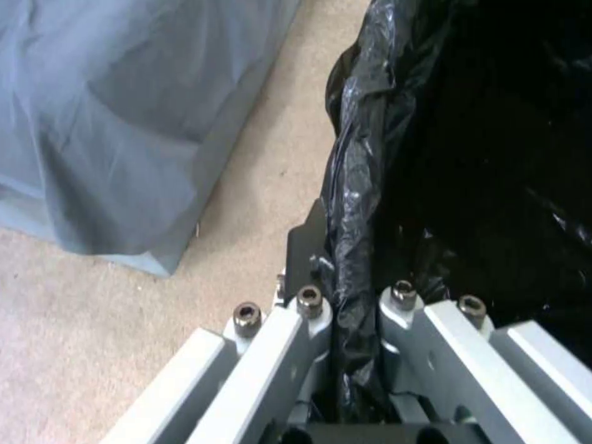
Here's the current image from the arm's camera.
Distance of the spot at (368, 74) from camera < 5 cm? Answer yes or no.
No
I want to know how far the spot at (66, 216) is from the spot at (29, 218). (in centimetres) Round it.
33 cm
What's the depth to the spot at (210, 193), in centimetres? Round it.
61 cm
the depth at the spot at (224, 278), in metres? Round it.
0.50 m
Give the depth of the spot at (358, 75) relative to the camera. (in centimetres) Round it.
11 cm
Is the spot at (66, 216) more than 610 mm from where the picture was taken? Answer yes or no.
No
